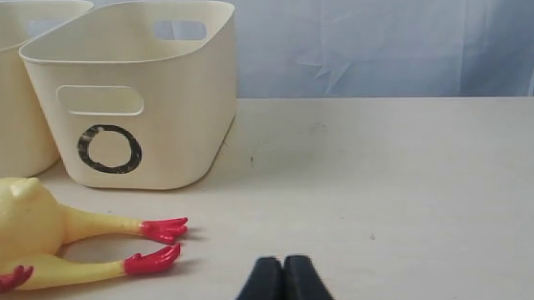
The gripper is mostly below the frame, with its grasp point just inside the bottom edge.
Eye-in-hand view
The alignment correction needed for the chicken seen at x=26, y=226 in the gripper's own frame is 0.193 meters to the left and 0.100 meters down.
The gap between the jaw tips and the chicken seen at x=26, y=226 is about 0.313 meters.
